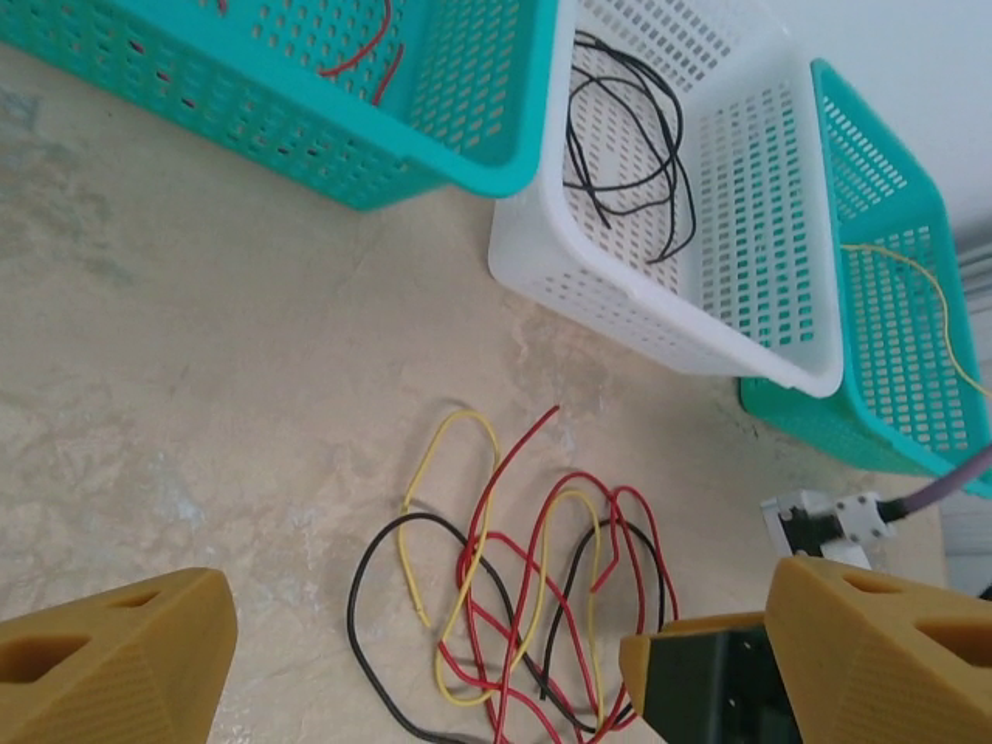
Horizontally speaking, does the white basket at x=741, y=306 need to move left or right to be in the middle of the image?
Left
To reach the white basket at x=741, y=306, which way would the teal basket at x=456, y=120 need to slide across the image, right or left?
Right
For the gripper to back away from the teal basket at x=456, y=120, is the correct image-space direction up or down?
Down
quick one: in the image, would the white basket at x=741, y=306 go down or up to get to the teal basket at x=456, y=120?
Up
